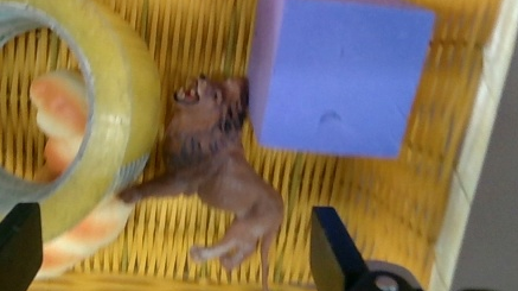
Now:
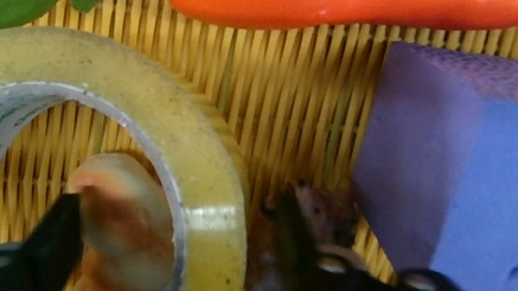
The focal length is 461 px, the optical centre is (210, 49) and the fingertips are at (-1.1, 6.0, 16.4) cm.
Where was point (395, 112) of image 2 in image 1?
[260, 25]
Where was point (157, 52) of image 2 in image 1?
out of view
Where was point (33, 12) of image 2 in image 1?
out of view
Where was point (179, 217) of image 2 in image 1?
[89, 83]
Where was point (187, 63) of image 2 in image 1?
[115, 0]
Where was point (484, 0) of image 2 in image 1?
out of view
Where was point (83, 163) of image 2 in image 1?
[41, 77]
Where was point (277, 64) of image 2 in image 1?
out of view
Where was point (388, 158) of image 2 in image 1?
[256, 57]
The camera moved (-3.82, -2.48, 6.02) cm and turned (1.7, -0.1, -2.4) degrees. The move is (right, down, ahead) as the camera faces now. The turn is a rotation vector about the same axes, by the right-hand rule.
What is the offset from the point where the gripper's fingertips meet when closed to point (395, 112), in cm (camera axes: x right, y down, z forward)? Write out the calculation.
Match in image 1: (260, 25)
Lens distortion: small
With the camera's turn undone = (260, 25) rotated by (-1.7, 0.1, 2.4) degrees = (261, 41)
Shift in x = 261 - 395 = -134 px
Pixels from centre = 261 - 210 = 51 px
Depth = (focal length * move right - pixels from centre * move ahead) / shift = (461 * (-3.82) - 51 * 6.02) / (-134) = (-1761.02 - 307.02) / (-134) = -2068.04 / (-134) = 15.4 cm
Right of the camera = (x - centre x) * depth / focal length = (395 - 210) * 15.4 / 461 = 6.2 cm
Down from the camera = (y - centre y) * depth / focal length = (112 - 49) * 15.4 / 461 = 2.1 cm
Offset = (right, down, depth) - fingertips = (6.2, 2.1, 15.4) - (-1.1, 6.0, 16.4) = (7.3, -3.9, -1.0) cm
Between the fingers? no
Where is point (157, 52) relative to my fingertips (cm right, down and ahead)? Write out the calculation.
Match in image 1: out of view, so can't triangulate
Depth ≈ 17.2 cm
Right of the camera = (x - centre x) * depth / focal length = (157 - 210) * 17.2 / 461 = -2.0 cm
Down from the camera = (y - centre y) * depth / focal length = (52 - 49) * 17.2 / 461 = 0.1 cm
Offset = (right, down, depth) - fingertips = (-2.0, 0.1, 17.2) - (-1.1, 6.0, 16.4) = (-0.9, -5.9, 0.8) cm
Between the fingers? no
